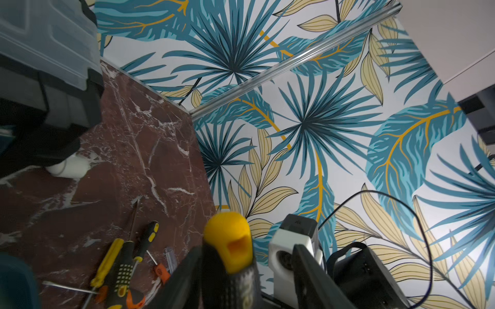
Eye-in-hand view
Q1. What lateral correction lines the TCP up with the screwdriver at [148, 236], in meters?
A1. That's 0.21 m left.

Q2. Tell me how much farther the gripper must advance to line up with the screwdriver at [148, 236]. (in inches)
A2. 7 in ahead.

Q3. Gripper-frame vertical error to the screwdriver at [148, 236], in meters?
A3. Move 0.22 m down.

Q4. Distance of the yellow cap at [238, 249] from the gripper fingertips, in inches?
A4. I'd put it at 1 in.

